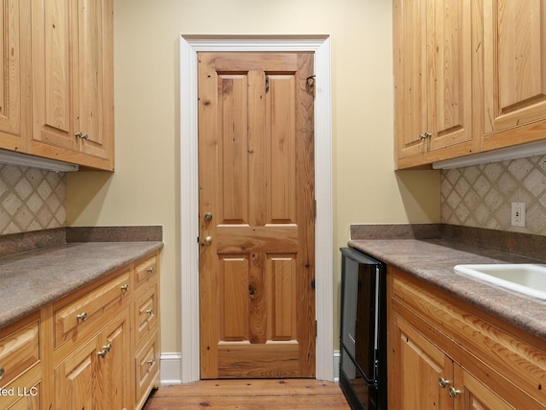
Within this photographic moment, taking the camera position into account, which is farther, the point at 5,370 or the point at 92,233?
the point at 92,233

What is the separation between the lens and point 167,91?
6.56 feet

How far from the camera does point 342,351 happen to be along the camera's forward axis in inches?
76.8

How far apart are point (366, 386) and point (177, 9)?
2449 millimetres

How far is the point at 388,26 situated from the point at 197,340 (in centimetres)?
238

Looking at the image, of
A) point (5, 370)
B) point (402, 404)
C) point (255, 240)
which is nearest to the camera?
point (5, 370)

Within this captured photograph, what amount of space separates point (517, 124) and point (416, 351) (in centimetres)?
91

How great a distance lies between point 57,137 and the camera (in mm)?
1350

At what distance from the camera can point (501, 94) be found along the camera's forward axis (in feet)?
3.86

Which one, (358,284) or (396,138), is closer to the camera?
(358,284)

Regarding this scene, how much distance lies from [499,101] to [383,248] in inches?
33.9

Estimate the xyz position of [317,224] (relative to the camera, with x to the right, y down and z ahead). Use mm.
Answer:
(282, 124, 2037)

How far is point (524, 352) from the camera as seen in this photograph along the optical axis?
75 cm

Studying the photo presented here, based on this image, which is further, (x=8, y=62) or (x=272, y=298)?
(x=272, y=298)

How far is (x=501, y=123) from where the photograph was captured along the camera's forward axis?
118 centimetres

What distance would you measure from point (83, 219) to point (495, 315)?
2125 millimetres

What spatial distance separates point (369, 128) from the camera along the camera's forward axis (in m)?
2.09

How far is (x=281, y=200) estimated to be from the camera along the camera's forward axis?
203 centimetres

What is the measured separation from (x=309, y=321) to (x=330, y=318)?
137mm

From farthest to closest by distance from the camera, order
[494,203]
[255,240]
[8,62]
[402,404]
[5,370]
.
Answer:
[255,240]
[494,203]
[402,404]
[8,62]
[5,370]

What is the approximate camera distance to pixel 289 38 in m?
2.02

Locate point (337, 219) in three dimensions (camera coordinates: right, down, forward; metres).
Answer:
(0.42, 0.09, 2.08)

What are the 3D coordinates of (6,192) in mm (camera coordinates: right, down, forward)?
(-1279, -60, 1449)
